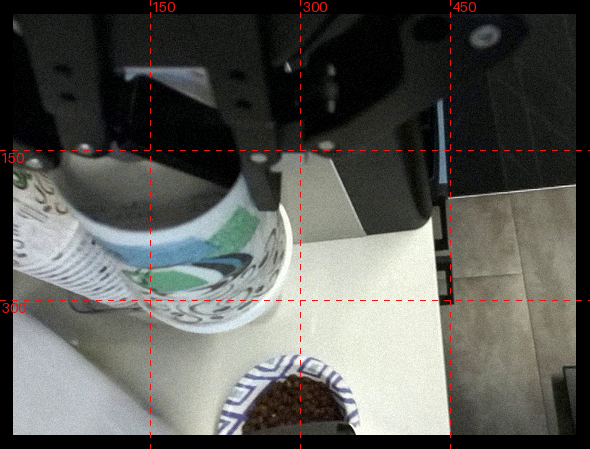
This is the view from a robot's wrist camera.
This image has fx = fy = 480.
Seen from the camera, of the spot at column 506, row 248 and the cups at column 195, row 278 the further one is the spot at column 506, row 248.
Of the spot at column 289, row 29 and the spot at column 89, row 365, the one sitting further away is the spot at column 89, row 365.
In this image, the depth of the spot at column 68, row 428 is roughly 49 cm.
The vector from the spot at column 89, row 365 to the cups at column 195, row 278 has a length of 39 cm.
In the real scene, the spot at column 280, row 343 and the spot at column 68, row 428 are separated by 22 cm, point to point.
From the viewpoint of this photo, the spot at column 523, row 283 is 134 cm away.
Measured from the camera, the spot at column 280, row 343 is 56 cm away.
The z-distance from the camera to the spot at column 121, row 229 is 16 cm.
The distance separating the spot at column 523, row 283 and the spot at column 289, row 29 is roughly 143 cm.
